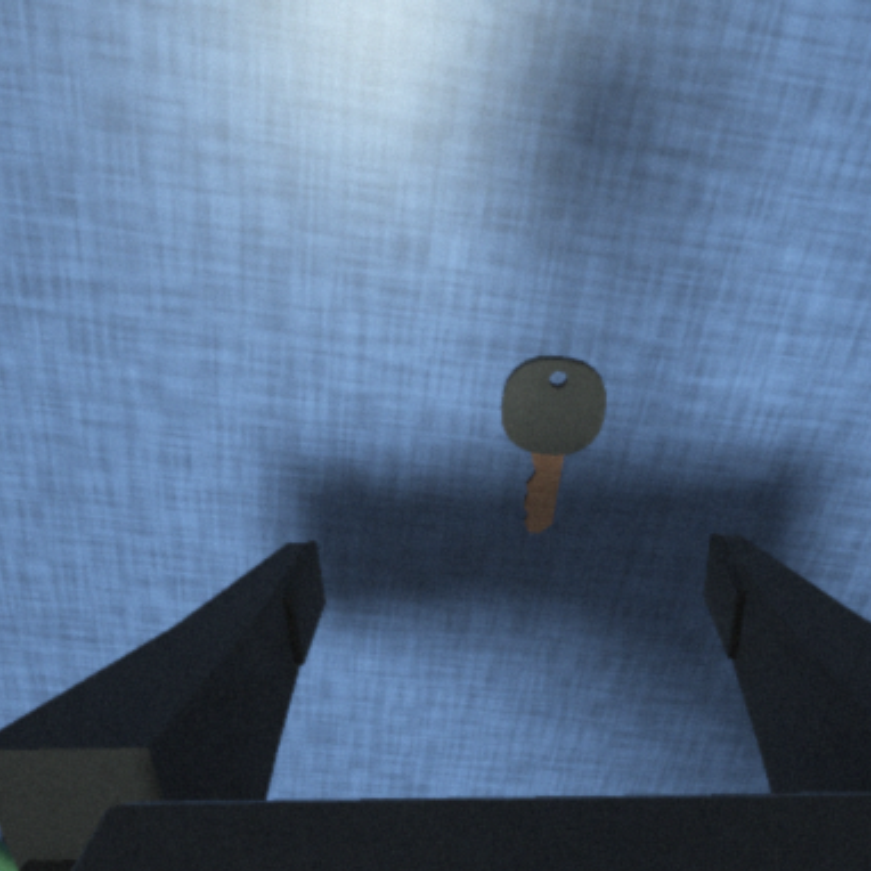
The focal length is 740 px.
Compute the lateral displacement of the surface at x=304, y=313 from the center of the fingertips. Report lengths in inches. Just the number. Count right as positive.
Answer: -1.8
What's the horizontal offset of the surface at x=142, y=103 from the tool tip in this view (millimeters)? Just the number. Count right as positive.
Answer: -70
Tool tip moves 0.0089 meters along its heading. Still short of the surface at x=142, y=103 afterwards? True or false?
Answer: True
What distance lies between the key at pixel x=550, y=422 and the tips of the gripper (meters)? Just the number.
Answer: 0.034
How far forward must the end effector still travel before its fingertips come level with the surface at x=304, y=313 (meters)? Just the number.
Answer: 0.023
